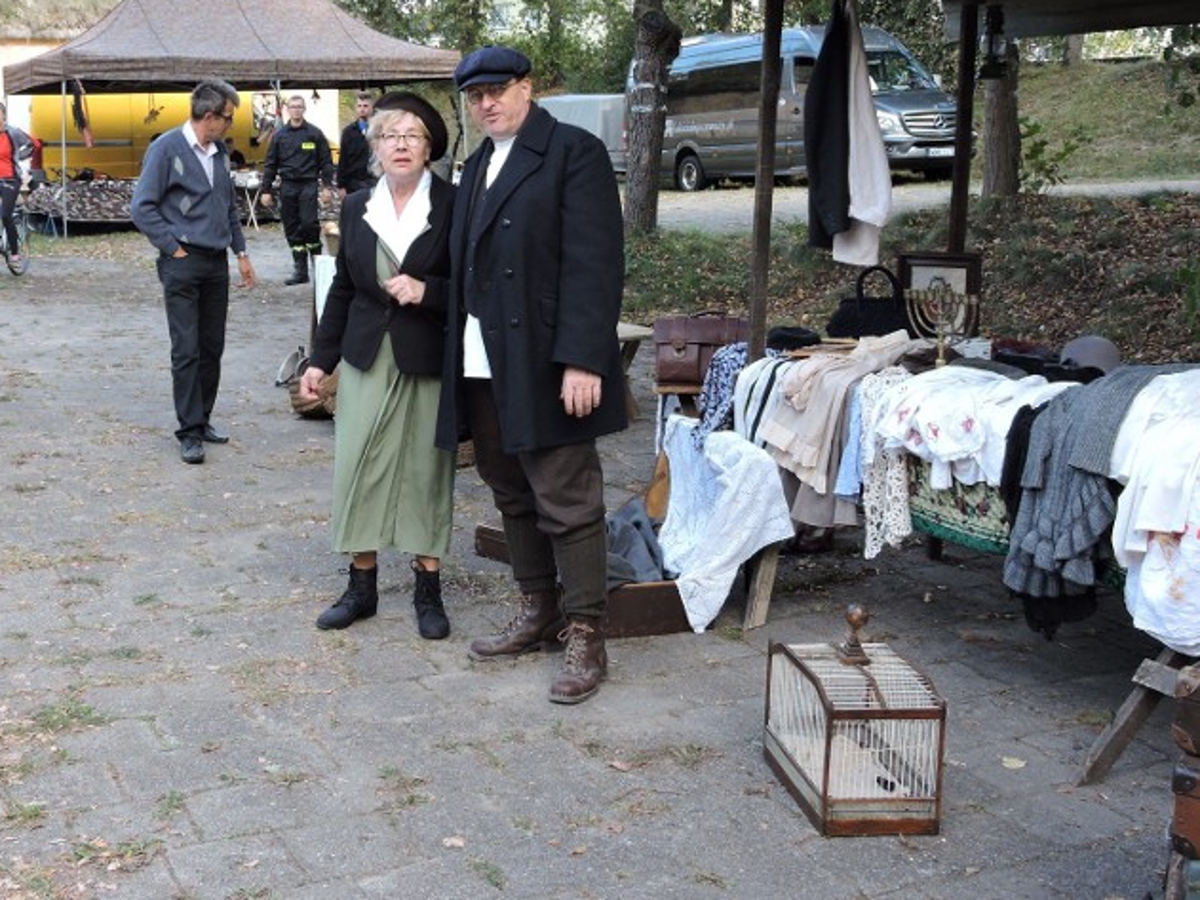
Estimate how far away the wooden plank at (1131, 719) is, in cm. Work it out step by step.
Edges: (1173, 652), (1093, 785)
True size ~ 40.1 cm
Size in the image = sqrt((1173 - 1093)**2 + (785 - 652)**2) = 155 px
Focal length ~ 1430 px
Distance = focal length * true size / size in the image = 1430 * 40.1 / 155 = 370.0 cm
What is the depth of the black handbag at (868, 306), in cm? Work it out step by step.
Edges: (825, 327), (912, 327)
True size ~ 35.8 cm
Size in the image = 912 - 825 = 87 px
Distance = focal length * true size / size in the image = 1430 * 35.8 / 87 = 588.4 cm
